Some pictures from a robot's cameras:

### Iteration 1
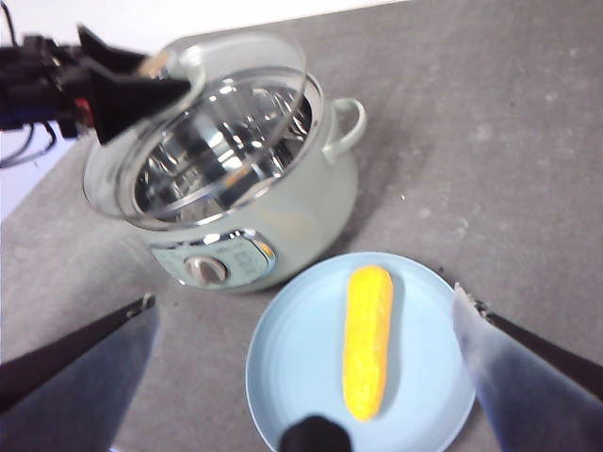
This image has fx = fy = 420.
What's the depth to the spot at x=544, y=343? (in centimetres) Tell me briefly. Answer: Approximately 10.1 centimeters.
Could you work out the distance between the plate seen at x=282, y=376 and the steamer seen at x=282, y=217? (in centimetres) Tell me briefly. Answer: 14.4 centimeters or so.
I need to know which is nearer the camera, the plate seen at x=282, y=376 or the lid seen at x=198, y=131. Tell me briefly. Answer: The plate is closer to the camera.

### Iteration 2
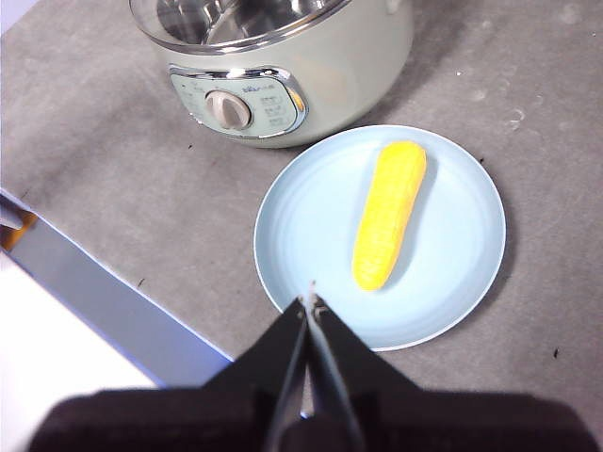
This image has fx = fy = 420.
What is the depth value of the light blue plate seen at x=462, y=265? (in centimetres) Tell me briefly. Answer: That's 32.7 centimeters.
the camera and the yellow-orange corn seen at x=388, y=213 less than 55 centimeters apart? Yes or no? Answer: yes
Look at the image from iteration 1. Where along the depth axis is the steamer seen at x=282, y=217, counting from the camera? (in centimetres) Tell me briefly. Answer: About 38.1 centimeters from the camera.
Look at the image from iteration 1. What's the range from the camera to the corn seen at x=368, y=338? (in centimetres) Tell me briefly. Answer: It's roughly 34.5 centimeters from the lens.
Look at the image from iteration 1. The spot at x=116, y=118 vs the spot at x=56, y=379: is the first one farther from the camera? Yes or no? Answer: yes
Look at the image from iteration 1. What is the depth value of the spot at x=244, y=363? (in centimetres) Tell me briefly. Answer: I'd say 41.6 centimeters.
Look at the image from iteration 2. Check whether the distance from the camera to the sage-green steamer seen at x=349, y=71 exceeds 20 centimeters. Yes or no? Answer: yes
